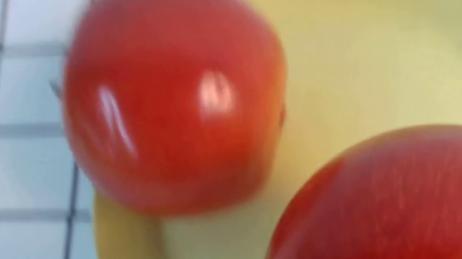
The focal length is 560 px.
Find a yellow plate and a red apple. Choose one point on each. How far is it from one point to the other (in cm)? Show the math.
Yellow plate: at (389, 52), depth ≈ 23.7 cm
Red apple: at (175, 71), depth ≈ 17.0 cm
Difference across the image ≈ 8.4 cm
Depth difference = 23.7 - 17.0 = 6.7 cm
Distance = √(difference across the image² + depth difference²) = √(8.4² + 6.7²) = 10.7 cm
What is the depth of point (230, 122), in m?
0.176
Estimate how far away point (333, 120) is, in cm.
23.8
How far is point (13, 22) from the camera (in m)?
0.287
